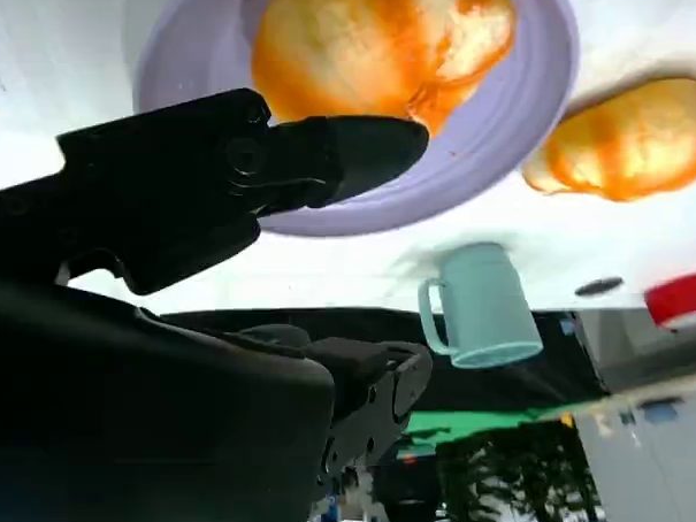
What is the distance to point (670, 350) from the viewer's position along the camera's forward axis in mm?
1941

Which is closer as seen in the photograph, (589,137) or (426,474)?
(589,137)

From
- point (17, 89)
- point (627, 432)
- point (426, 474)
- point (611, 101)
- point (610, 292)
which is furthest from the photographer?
point (426, 474)

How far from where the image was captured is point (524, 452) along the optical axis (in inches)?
135.20

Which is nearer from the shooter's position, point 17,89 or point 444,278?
point 17,89

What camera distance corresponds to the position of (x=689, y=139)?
231mm

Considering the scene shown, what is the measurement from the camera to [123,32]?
177 mm

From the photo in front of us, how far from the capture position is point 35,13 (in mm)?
165

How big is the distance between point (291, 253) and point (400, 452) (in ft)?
3.69

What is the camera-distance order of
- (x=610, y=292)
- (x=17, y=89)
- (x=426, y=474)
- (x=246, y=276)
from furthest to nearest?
(x=426, y=474), (x=610, y=292), (x=246, y=276), (x=17, y=89)

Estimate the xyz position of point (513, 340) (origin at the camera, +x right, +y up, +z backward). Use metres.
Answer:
(0.130, -0.063, -0.353)

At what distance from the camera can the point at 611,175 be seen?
25.2cm

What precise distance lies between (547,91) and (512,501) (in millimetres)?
3876

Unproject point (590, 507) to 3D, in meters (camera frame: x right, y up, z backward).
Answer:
(1.714, -1.748, -3.140)

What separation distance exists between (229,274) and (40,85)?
21.6 cm

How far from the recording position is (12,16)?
16.5 centimetres

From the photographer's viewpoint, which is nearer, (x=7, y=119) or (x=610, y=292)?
(x=7, y=119)

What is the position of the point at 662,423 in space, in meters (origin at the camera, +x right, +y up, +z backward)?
(1.509, -0.785, -2.145)

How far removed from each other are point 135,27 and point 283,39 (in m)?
0.07

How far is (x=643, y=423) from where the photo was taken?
2231 mm

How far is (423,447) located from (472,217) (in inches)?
47.08

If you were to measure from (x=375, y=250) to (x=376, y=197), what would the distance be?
0.10m

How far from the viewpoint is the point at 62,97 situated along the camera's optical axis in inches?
7.87
